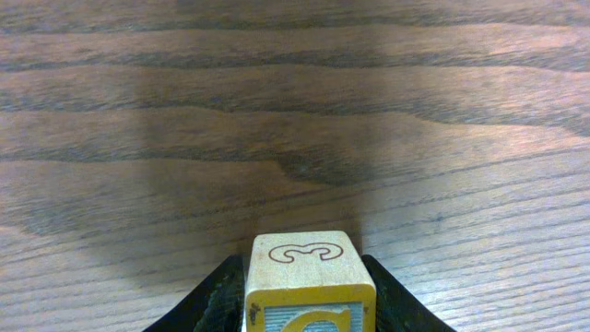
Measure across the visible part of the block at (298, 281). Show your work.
Real span ≈ 3.0 cm
Edge pixels: (247, 281), (372, 281)
Apparent span = 372 - 247 = 125 px
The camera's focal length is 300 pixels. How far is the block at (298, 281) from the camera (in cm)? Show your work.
Depth = focal length × real span / apparent span = 300 × 3.0 / 125 = 7.2 cm
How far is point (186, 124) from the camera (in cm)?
8.7
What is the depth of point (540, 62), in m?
0.091
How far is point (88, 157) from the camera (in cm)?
8.6
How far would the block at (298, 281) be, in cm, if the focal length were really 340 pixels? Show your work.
Depth = focal length × real span / apparent span = 340 × 3.0 / 125 = 8.2 cm
